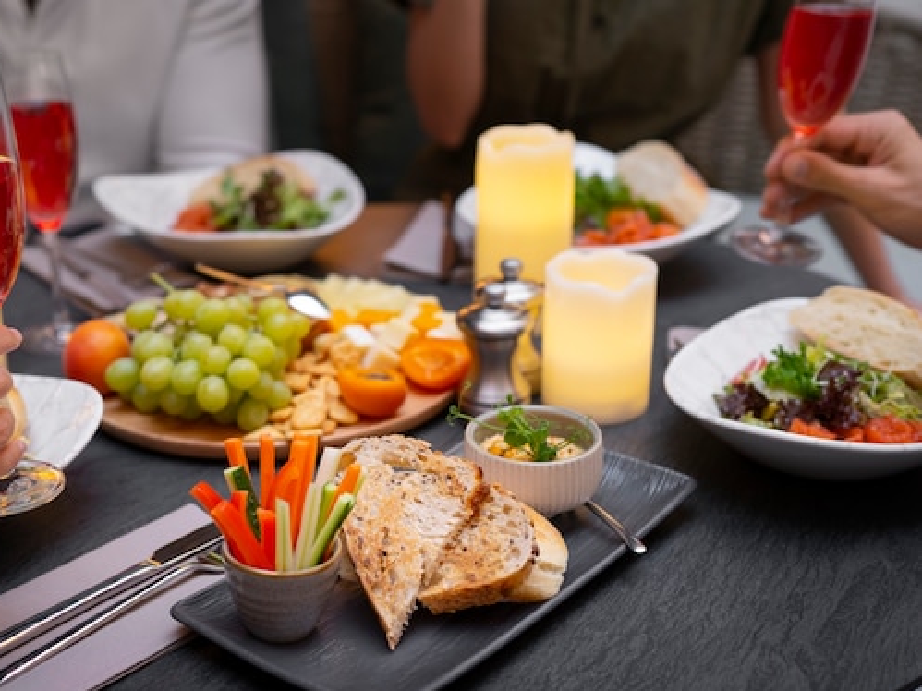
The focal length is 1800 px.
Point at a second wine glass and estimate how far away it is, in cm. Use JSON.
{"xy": [47, 169], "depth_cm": 127.5}
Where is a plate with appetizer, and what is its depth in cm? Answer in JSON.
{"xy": [435, 571], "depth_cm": 91.9}
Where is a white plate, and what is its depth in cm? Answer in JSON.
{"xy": [608, 169], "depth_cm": 158.0}
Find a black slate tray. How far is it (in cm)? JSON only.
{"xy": [435, 638], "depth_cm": 90.4}
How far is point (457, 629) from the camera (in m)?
0.911
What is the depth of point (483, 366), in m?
1.153
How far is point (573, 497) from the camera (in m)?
0.998
